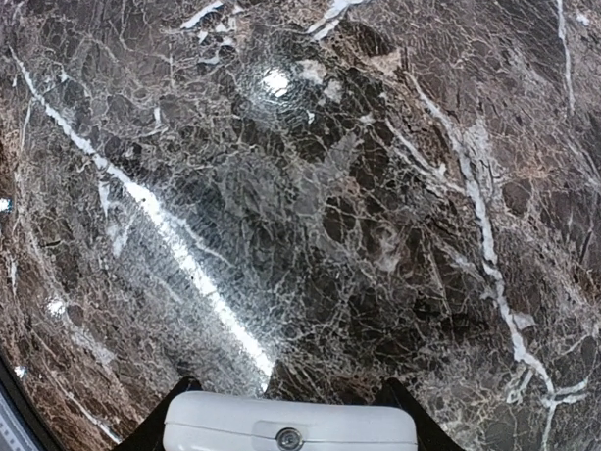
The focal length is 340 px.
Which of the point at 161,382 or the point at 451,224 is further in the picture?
the point at 161,382

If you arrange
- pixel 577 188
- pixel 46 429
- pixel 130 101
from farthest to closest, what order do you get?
pixel 46 429 > pixel 130 101 > pixel 577 188

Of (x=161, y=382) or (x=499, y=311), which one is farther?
(x=161, y=382)

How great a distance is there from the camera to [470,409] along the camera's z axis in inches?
5.51

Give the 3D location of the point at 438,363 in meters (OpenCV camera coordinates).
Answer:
(0.066, 0.065, 0.142)

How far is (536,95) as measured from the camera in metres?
0.13

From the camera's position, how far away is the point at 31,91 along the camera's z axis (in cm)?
17.9

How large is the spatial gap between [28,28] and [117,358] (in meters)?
0.27

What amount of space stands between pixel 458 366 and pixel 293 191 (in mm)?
115

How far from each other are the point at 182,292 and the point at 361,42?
151 millimetres

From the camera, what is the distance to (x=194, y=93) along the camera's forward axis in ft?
0.51

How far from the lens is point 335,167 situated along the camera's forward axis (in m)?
0.15

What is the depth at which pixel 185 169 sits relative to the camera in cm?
15.9

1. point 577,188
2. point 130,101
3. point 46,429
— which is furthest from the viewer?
point 46,429

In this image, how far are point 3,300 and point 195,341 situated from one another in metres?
0.19

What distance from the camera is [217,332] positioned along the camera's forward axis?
16.0cm

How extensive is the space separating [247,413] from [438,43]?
16.4 centimetres

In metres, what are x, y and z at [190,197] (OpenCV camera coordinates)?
(-0.054, -0.014, 0.159)

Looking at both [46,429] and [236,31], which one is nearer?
[236,31]

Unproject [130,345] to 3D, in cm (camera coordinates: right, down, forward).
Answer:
(-9.9, 7.1, 17.1)

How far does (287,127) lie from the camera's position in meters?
0.15

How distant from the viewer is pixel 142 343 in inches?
6.68

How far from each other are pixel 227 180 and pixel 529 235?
0.14m
